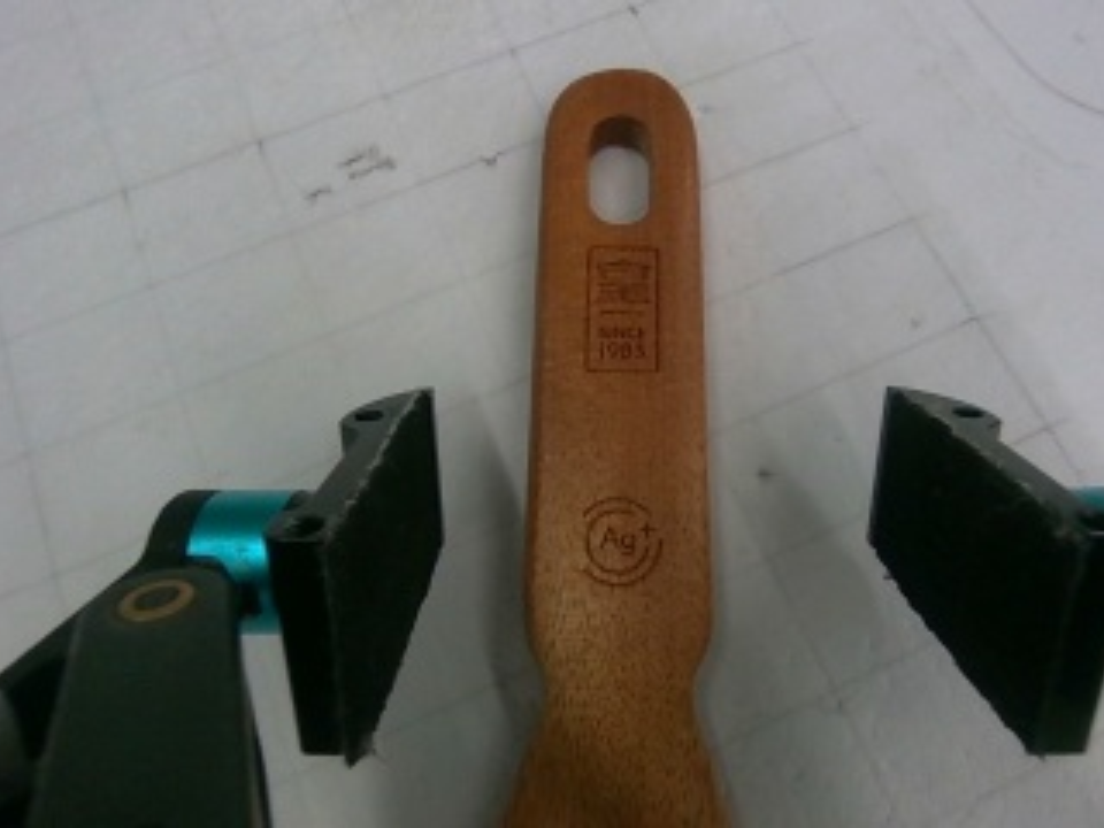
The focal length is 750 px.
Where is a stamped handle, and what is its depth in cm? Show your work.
Pixel: (619, 577)
Endpoints: (532, 449), (705, 446)
Span in the image = √((705 - 532)² + (449 - 446)²) = 173 px
Physical span ≈ 2.4 cm
Depth = focal length · physical span / span in the image = 750 · 2.4 / 173 = 10.4 cm
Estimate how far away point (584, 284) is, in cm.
10.9
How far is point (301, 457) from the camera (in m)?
0.112
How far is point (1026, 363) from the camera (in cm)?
11.6
